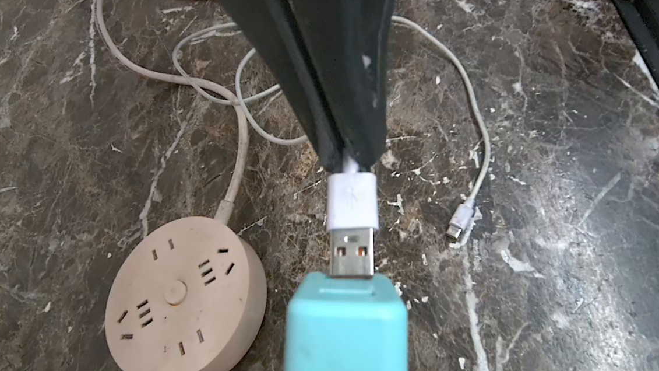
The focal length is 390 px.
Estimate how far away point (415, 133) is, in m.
0.30
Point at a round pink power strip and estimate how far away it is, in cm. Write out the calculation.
Position in the image: (187, 298)
Opposite edges: (127, 257), (242, 356)
Size in the image = sqrt((242 - 127)^2 + (356 - 257)^2) = 152 px
True size ≈ 10.4 cm
Depth = focal length * true size / size in the image = 390 * 10.4 / 152 = 26.7 cm
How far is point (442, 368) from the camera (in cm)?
22.5
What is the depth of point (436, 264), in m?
0.25
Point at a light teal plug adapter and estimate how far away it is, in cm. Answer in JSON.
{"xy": [346, 312], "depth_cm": 8.0}
